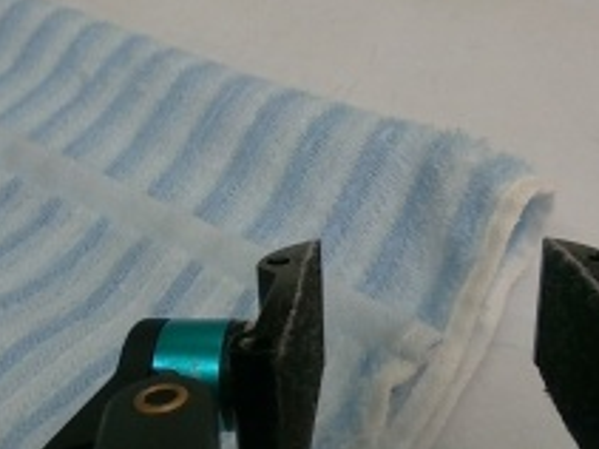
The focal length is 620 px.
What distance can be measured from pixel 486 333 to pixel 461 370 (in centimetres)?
1.3

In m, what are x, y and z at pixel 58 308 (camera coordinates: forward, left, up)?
(0.181, 0.067, -0.024)

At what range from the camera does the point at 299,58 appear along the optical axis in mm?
238

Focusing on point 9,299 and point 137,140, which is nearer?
point 9,299

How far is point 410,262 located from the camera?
168mm

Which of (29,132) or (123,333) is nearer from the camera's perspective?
(123,333)

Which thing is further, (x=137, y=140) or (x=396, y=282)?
(x=137, y=140)

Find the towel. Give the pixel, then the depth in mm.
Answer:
(55,214), 205 mm

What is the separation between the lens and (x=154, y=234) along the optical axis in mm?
193

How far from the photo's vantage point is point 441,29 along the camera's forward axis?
23.7 centimetres

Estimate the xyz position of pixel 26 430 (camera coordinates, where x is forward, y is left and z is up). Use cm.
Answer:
(15.6, 6.7, -5.1)

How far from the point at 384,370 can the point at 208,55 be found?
15.0 centimetres

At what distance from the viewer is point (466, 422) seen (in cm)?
14.0

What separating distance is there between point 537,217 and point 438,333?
0.048 metres

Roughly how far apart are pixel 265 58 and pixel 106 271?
104 millimetres

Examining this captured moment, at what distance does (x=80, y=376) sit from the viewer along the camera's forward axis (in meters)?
0.165

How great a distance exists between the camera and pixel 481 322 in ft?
0.510

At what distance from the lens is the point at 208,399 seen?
0.067 metres
